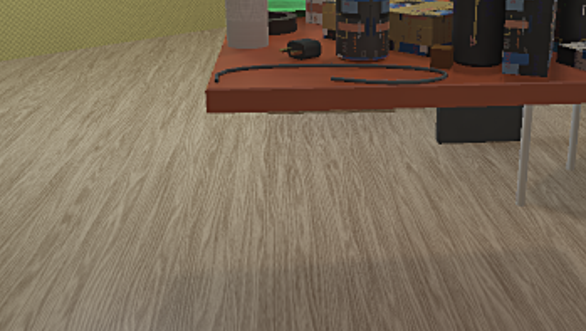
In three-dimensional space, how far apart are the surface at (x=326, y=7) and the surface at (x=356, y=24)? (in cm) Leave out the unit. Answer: 17.4
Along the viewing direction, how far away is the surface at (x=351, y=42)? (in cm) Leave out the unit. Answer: 90.6
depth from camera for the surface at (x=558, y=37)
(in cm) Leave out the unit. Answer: 95.9
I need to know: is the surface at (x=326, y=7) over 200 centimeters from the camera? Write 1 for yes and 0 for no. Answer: 0
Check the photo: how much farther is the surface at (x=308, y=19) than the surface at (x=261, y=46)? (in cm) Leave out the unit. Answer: 19.5
